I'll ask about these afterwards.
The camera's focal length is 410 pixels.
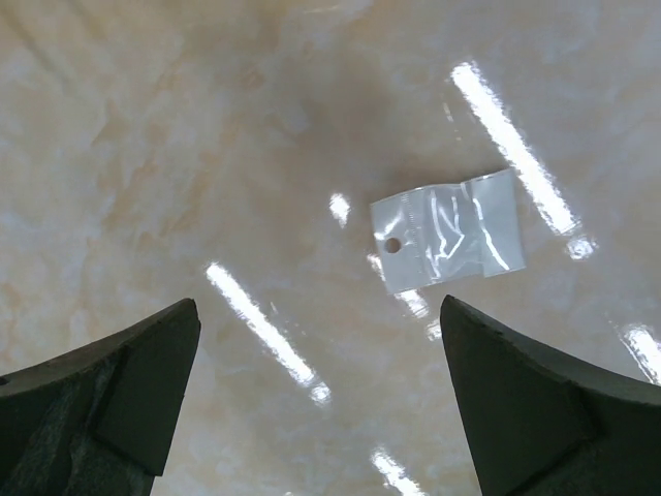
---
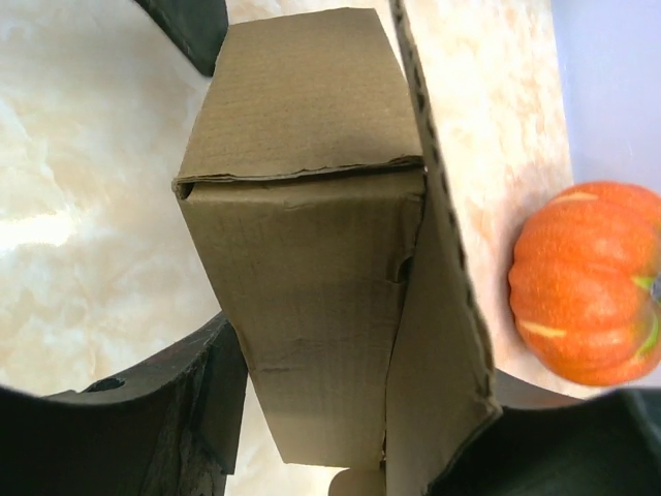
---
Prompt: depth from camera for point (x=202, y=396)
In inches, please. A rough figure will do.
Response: About 3 inches

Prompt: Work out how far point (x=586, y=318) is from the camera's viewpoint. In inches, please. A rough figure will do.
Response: About 15 inches

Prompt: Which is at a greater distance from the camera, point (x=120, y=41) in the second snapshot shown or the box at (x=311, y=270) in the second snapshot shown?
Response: Point (x=120, y=41) in the second snapshot shown

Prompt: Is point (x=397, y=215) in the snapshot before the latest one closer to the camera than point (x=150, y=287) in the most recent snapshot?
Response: Yep

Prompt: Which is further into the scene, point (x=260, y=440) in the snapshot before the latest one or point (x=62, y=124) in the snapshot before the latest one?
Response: Point (x=260, y=440) in the snapshot before the latest one

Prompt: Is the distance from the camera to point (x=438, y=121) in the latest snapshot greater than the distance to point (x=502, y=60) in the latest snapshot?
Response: Nope

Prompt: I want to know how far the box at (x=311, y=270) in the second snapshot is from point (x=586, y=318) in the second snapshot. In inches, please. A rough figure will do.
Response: About 15 inches

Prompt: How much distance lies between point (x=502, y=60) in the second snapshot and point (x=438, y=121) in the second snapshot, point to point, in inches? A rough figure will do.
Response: About 6 inches

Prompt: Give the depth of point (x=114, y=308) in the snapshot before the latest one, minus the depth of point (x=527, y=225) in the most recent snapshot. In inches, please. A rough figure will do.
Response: -8 inches

